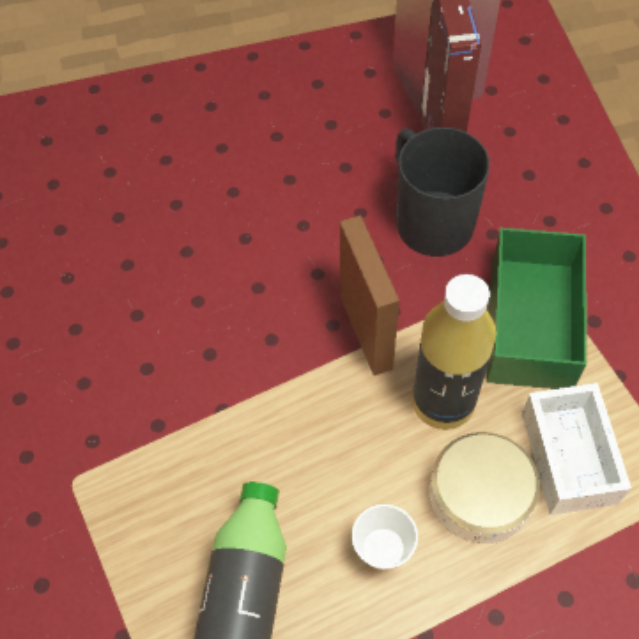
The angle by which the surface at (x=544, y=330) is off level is 0 degrees.
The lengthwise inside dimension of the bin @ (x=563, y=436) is 80mm.
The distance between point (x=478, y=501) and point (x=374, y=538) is 89mm.
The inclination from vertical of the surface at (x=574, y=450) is 90 degrees.
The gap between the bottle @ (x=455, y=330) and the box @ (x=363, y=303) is 25mm.
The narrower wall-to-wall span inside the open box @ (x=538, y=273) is 70mm.
